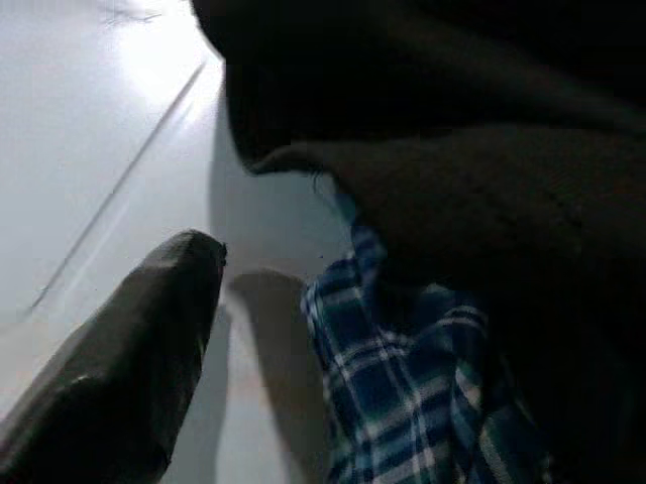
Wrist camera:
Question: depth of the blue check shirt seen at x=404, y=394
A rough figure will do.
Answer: Looks like 8 centimetres.

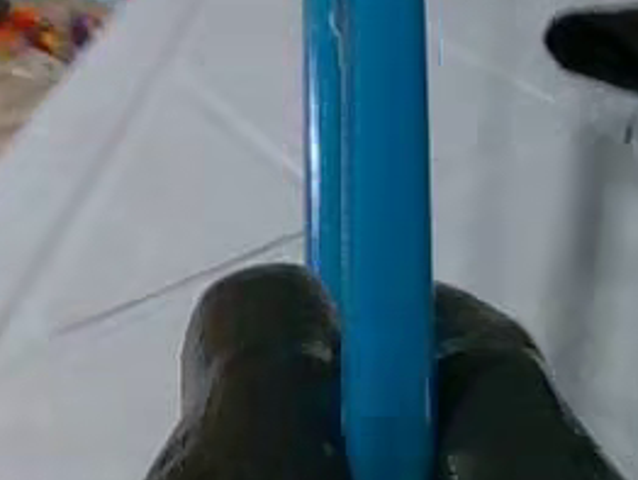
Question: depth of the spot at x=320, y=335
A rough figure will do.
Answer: Looks like 8 centimetres.

